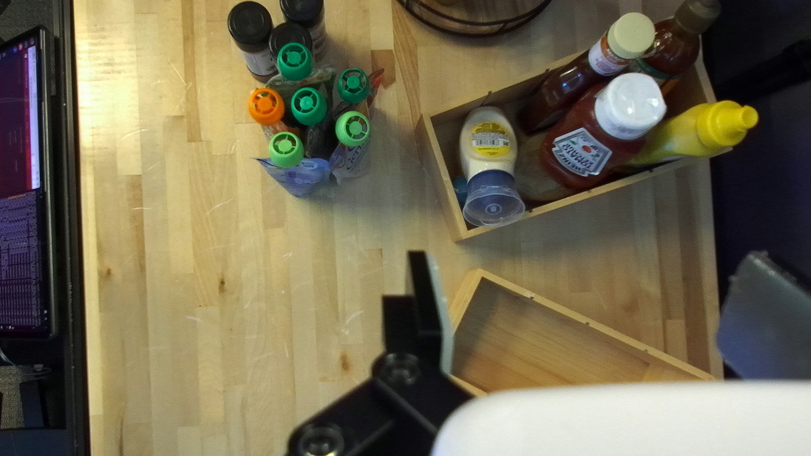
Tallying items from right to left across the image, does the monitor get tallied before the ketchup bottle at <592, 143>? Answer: No
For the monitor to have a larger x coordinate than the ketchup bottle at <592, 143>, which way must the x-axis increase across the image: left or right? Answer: Left
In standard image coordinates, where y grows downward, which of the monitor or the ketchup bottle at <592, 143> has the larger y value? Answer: The monitor
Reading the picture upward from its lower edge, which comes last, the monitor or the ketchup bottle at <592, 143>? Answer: The ketchup bottle
